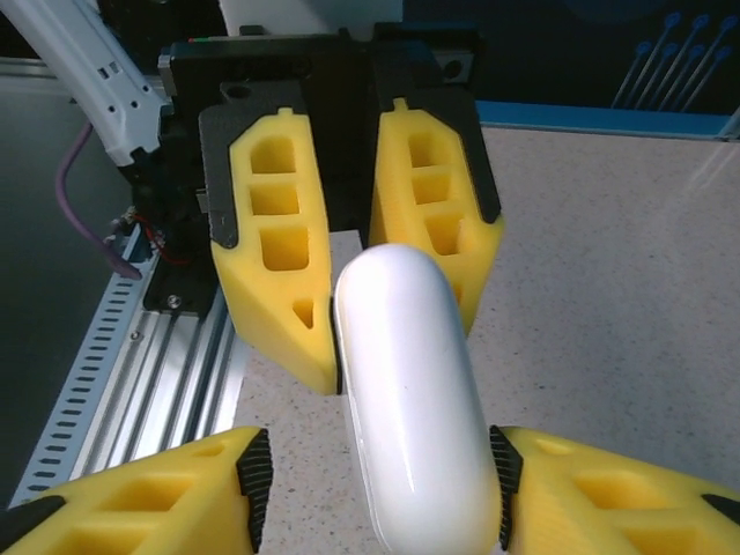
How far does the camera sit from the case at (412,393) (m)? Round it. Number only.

0.08

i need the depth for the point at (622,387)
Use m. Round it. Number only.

0.45

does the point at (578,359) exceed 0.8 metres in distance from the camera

no

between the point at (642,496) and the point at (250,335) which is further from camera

point at (250,335)

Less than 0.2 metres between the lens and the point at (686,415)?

no

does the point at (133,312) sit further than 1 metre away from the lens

no

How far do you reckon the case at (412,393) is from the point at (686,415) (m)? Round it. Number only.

0.48

